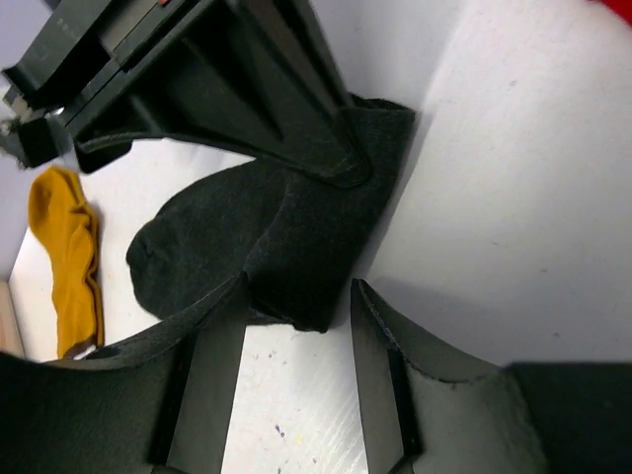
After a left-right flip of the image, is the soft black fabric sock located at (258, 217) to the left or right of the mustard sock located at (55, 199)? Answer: Left
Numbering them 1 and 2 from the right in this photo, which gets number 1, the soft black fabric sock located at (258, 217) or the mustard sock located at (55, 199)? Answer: The soft black fabric sock
